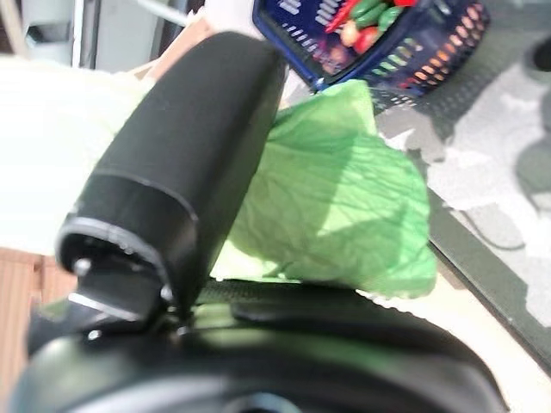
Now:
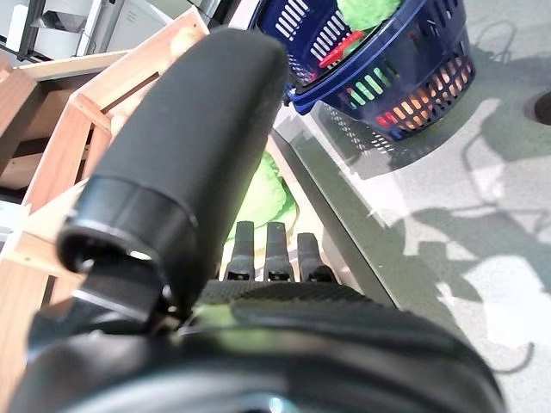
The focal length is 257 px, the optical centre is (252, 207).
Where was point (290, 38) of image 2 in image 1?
[295, 12]
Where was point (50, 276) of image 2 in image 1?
hidden
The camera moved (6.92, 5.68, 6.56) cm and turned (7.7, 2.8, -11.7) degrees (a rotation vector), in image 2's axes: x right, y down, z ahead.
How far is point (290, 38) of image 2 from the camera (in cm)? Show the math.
Match in image 1: (295, 12)
Lens distortion: small
With the camera's turn undone = (295, 12) rotated by (-7.7, -2.8, 11.7) degrees = (311, 73)
Parallax in y = 73 − 38 = 35 px
Pixels from centre = 73 − 207 = -134 px
Depth = (focal length × move down − pixels from centre × move ahead) / parallax = (257 × 5.68 − (-134) × 6.56) / 35 = (1459.76 − (-879.04)) / 35 = 2338.8 / 35 = 66.8 cm
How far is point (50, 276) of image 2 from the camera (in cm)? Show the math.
Match in image 1: hidden, so can't triangulate
Depth ≈ 35.0 cm
